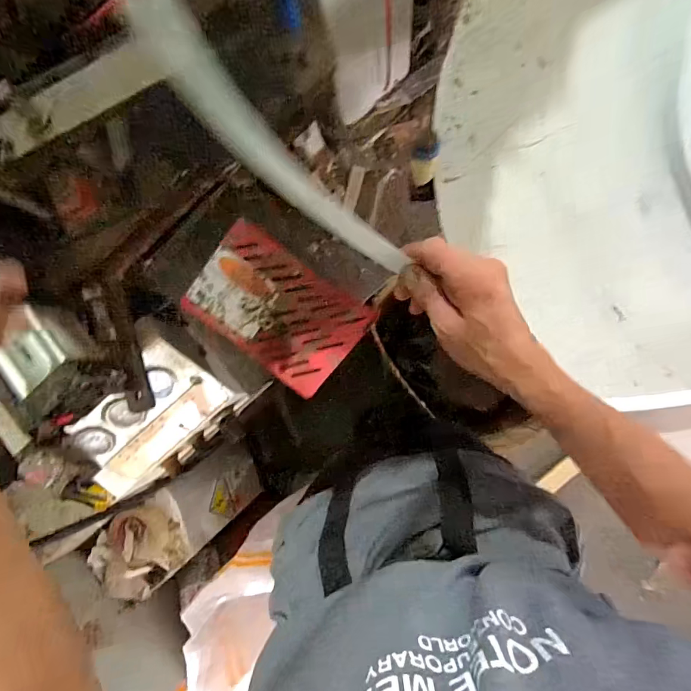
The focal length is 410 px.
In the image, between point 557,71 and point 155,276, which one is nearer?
point 557,71

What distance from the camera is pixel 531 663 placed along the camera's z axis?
0.210m

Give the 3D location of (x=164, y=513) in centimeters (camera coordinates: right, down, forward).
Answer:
(-36.9, 34.0, 79.2)

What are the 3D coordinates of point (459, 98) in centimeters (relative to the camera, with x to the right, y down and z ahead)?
(11.6, -25.5, 44.0)

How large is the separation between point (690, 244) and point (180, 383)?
63.2cm

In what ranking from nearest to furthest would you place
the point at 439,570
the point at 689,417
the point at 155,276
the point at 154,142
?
the point at 439,570
the point at 689,417
the point at 154,142
the point at 155,276

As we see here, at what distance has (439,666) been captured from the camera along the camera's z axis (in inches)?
8.81

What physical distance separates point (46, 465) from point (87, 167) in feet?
1.052

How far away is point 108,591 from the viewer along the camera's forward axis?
0.762 metres

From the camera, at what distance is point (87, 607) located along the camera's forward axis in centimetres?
72.3

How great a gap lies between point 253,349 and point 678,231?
45.3cm

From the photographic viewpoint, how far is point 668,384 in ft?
1.321

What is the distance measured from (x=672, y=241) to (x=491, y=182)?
17.7 centimetres

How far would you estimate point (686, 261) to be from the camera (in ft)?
1.336

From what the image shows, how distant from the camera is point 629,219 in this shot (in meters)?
0.418

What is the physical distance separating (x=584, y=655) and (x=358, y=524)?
256mm

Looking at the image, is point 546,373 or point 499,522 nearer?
point 546,373

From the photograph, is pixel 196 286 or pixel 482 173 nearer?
pixel 482 173

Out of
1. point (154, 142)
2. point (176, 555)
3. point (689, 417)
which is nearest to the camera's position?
point (689, 417)

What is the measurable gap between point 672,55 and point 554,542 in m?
0.468

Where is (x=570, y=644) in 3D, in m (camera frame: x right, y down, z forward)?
(0.118, 0.159, 0.218)

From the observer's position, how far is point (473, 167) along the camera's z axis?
425 mm

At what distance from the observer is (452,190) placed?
43.1cm
